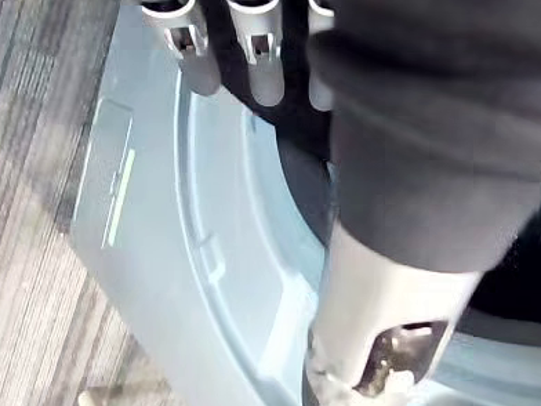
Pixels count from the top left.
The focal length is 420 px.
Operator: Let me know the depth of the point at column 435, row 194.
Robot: About 2.5 in.
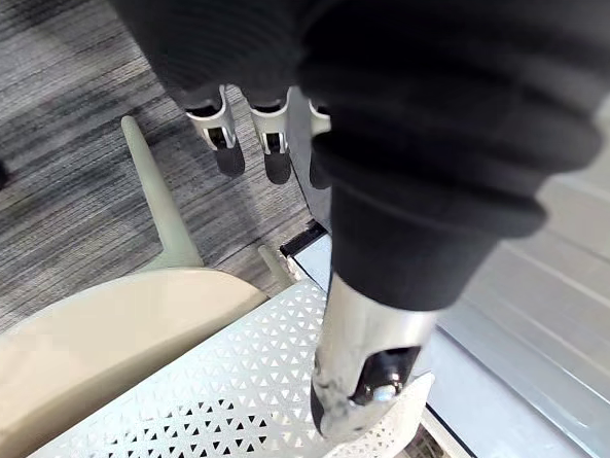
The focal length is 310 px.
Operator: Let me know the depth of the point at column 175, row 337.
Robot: About 9.8 in.
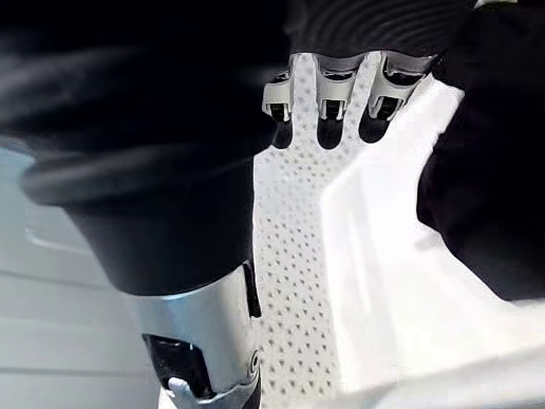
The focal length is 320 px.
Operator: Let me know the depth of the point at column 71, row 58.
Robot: About 1.7 in.
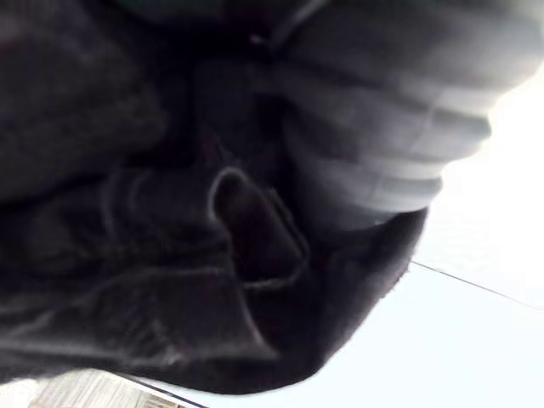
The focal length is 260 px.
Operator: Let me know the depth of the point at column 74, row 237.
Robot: About 2.6 in.
